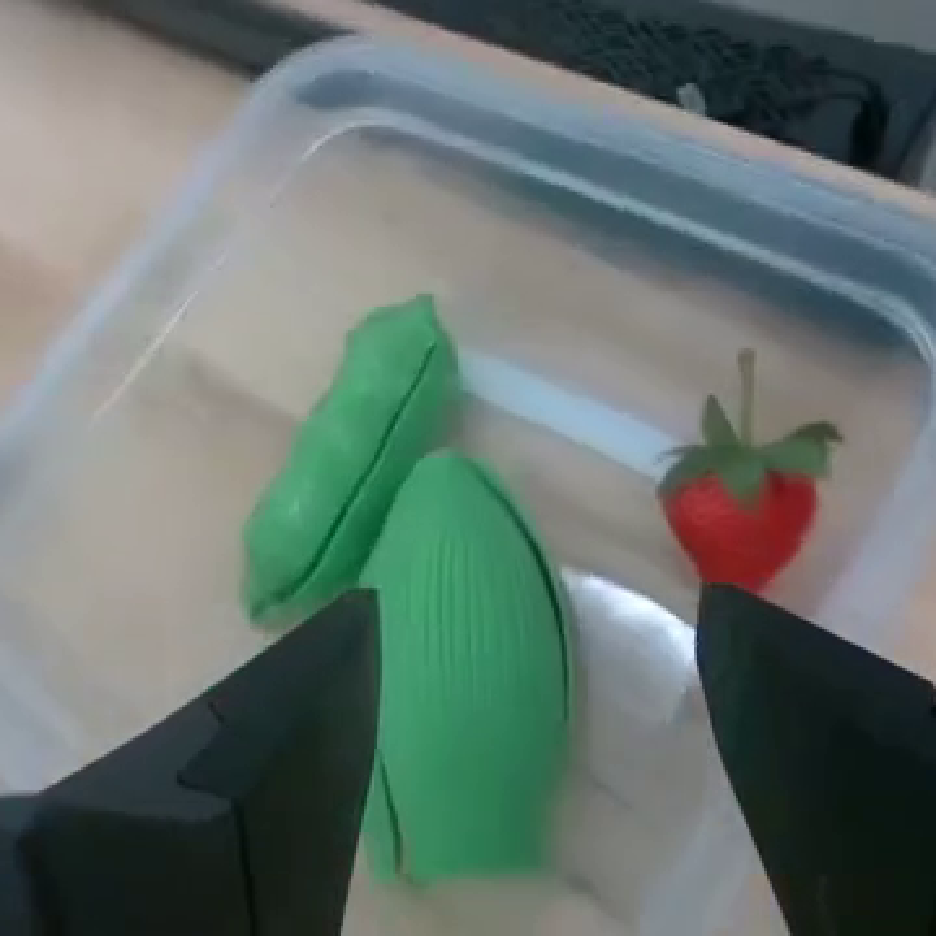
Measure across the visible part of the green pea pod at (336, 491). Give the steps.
Physical size ~ 9.0 cm
Edges: (263, 628), (435, 310)
Apparent size = sqrt((435 - 263)**2 + (628 - 310)**2) = 362 px
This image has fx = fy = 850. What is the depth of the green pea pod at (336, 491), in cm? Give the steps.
Depth = focal length * physical size / apparent size = 850 * 9.0 / 362 = 21.1 cm
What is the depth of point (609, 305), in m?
0.230
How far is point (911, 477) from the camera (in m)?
0.130
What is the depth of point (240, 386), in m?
0.254
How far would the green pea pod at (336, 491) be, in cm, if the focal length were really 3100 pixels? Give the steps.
Depth = focal length * physical size / apparent size = 3100 * 9.0 / 362 = 77.1 cm
